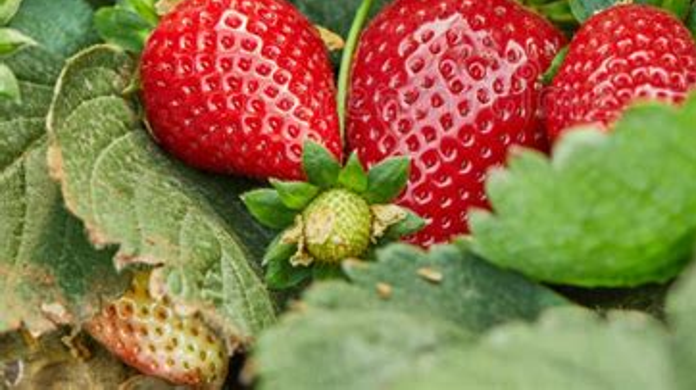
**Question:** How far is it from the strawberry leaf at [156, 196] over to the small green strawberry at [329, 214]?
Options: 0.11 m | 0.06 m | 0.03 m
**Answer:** 0.03 m

